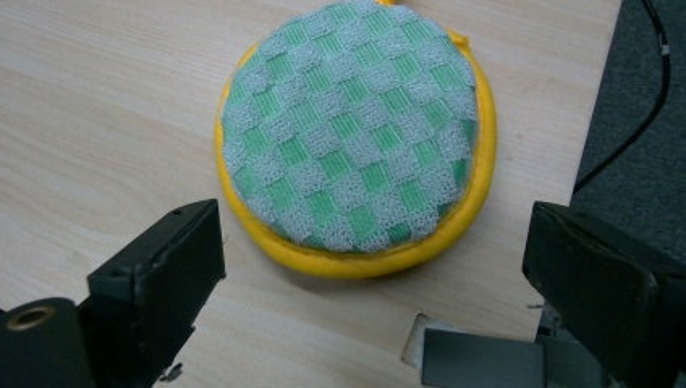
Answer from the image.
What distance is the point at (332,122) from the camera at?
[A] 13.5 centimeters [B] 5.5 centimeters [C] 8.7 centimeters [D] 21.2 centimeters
A
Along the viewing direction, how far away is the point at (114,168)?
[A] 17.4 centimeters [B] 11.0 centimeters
A
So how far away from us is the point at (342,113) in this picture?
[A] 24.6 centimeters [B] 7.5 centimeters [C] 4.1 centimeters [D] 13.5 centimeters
D
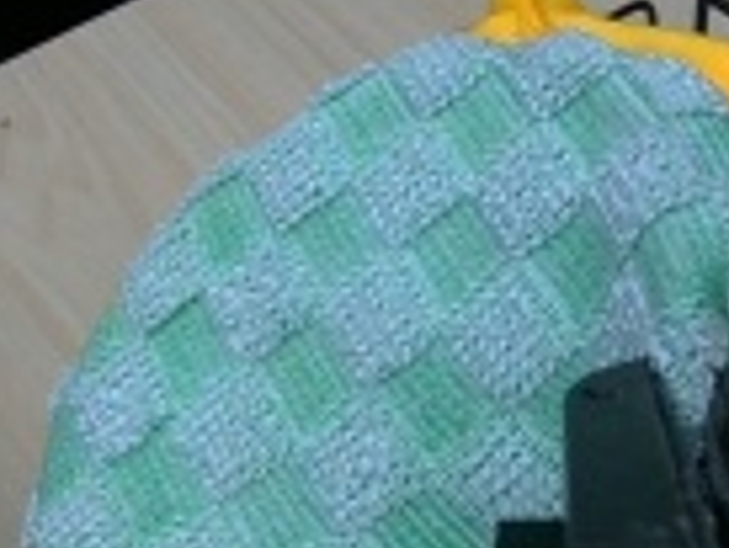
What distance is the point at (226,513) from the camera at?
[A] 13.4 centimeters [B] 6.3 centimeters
A
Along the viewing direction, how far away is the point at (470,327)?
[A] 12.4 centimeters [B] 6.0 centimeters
A
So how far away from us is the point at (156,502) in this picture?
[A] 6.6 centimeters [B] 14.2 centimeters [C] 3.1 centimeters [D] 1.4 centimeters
B
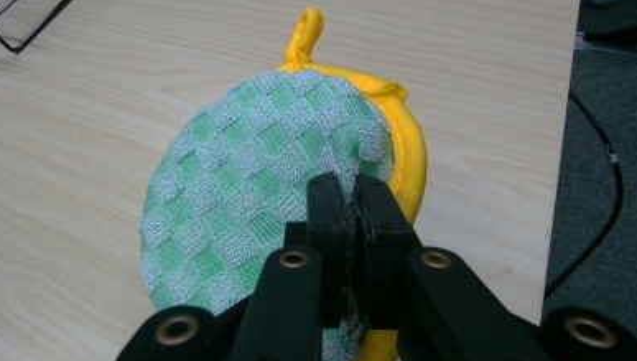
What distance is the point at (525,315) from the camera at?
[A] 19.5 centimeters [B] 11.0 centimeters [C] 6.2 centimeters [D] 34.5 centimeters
A
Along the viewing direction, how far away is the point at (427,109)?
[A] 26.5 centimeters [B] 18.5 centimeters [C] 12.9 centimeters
A
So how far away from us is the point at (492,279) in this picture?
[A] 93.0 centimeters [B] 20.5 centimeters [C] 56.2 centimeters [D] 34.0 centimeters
B
